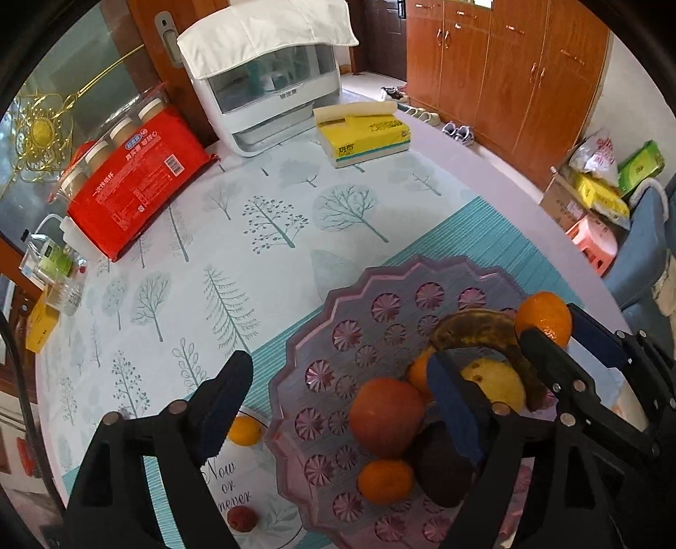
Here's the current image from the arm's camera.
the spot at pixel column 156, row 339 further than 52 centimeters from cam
Nope
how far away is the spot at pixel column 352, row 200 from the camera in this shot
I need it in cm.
Roughly 34.6 centimeters
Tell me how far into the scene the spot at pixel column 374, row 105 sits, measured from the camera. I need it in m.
Roughly 0.332 meters
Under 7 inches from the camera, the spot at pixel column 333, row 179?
Nope
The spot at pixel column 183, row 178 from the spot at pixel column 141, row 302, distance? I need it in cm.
Roughly 24.0 centimeters
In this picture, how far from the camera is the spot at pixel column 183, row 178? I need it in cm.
Roughly 39.7 centimeters
